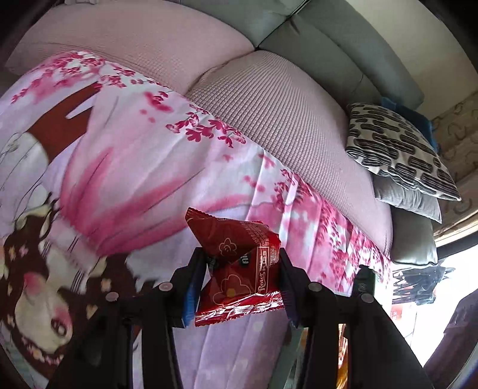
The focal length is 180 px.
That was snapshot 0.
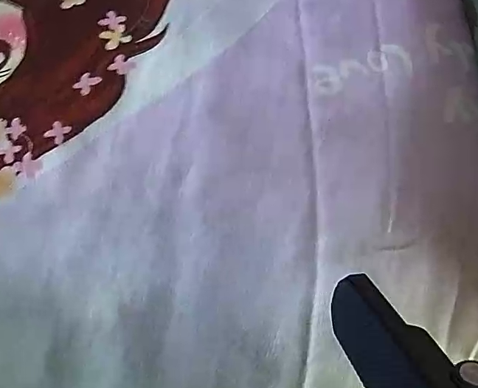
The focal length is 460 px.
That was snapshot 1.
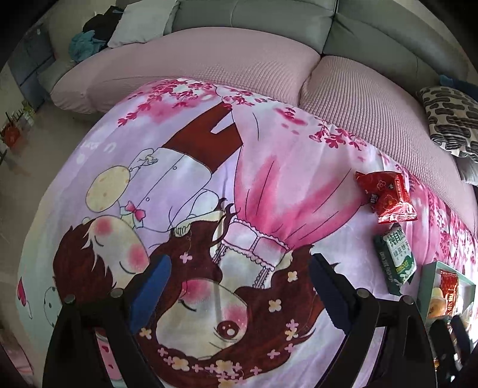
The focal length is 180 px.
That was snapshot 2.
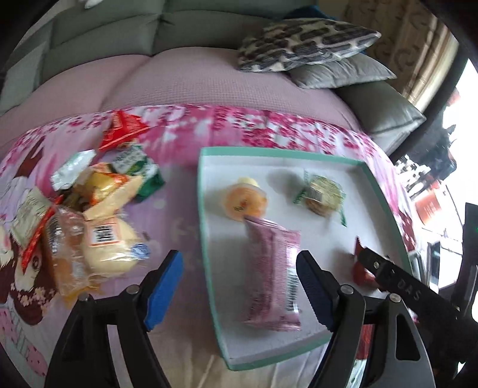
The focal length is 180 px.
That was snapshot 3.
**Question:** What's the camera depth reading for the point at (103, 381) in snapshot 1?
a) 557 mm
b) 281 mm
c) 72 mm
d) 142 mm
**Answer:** d

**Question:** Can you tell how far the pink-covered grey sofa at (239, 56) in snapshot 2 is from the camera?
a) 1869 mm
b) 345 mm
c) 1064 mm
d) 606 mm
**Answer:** b

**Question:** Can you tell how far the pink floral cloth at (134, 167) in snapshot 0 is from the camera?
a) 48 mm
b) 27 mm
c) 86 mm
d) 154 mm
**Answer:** d

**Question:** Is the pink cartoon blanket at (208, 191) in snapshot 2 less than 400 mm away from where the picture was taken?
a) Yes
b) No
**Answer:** a

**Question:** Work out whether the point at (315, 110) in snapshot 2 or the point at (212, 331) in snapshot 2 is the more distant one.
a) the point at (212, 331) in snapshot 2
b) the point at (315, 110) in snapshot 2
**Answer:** b

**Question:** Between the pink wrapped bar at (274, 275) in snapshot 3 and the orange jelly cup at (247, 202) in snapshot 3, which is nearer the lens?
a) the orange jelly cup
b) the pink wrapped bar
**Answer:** b

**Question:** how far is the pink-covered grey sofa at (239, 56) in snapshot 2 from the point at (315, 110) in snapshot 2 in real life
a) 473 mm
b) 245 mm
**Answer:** b

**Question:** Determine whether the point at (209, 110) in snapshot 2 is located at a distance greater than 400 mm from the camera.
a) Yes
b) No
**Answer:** b

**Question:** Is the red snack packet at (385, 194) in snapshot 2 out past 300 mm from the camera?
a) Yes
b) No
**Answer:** b

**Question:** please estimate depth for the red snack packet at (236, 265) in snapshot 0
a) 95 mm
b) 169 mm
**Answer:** a

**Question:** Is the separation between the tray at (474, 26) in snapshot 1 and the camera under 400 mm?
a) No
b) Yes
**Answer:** b

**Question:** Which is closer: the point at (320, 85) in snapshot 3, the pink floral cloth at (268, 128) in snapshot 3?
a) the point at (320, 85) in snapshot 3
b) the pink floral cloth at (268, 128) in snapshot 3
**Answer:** b

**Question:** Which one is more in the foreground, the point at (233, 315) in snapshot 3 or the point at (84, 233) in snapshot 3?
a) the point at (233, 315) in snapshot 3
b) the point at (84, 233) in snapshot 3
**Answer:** b

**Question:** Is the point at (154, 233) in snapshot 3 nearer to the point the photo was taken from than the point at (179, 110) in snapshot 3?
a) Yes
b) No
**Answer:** a

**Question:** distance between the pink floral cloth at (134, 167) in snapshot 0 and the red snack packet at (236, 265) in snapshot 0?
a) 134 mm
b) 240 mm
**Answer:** a

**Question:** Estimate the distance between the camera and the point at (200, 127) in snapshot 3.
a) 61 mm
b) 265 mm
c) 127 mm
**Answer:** b

